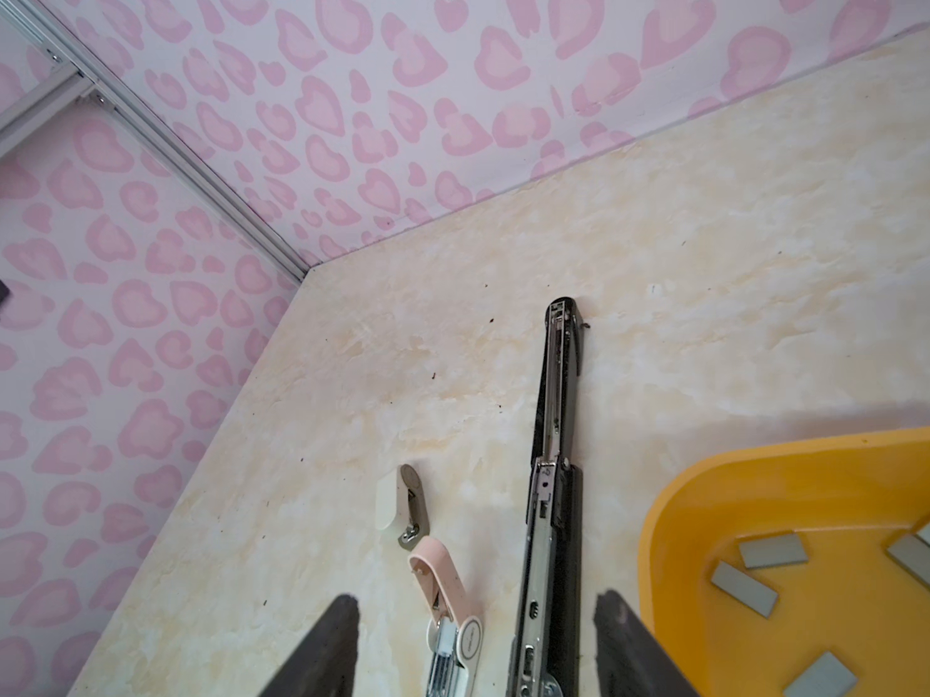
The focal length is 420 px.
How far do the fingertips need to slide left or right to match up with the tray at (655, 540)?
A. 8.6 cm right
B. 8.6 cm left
A.
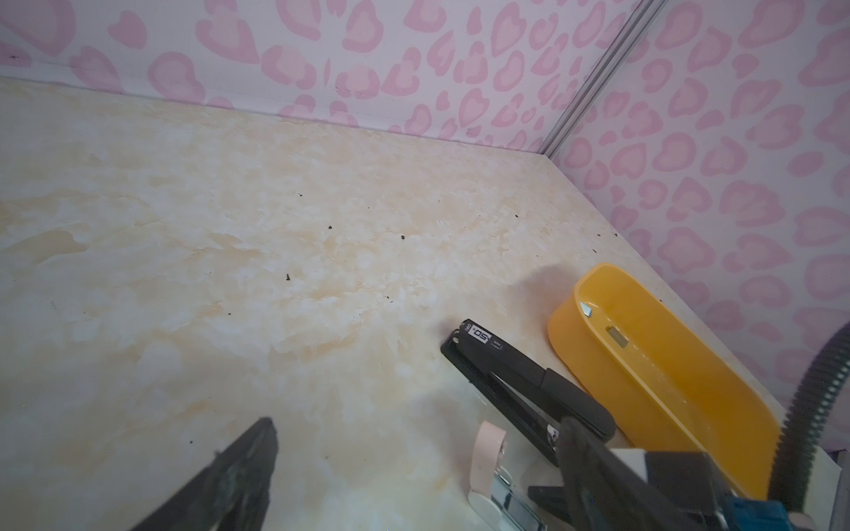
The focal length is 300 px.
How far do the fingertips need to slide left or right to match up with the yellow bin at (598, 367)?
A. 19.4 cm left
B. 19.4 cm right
B.
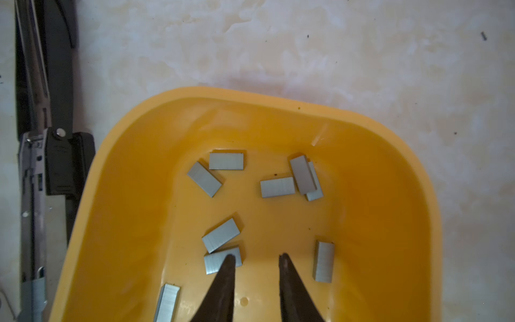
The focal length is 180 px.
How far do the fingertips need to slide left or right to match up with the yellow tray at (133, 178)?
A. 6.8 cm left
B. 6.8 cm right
A.
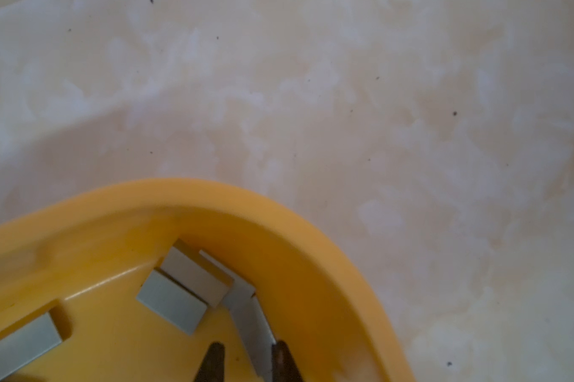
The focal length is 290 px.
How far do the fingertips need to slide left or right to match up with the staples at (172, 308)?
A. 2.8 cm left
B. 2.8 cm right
A.
